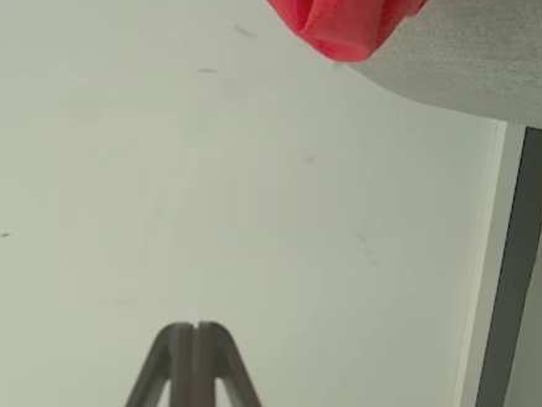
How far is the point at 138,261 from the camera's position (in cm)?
61.1

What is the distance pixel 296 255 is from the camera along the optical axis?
2.102ft

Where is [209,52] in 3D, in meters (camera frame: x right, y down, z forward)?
(-0.056, -0.132, 0.578)

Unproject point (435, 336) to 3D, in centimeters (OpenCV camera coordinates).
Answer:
(18.9, 15.3, 69.8)

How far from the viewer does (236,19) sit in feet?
1.888

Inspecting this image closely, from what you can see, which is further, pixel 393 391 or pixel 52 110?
pixel 393 391

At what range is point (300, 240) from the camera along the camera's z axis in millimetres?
639

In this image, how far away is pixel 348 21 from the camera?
185mm

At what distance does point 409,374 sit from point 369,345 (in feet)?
0.218

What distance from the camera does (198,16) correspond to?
1.866 feet

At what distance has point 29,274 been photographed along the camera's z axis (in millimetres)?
592

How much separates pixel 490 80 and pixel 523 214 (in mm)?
441

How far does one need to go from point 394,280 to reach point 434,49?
41.0 cm

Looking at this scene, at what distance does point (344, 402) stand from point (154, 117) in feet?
1.266

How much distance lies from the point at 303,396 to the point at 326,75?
348 mm

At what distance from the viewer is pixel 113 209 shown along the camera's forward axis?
59.4 cm

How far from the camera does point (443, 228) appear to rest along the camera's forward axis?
66.6cm

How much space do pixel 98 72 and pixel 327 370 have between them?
0.394 metres

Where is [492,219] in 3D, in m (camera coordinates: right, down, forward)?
(0.235, 0.020, 0.674)
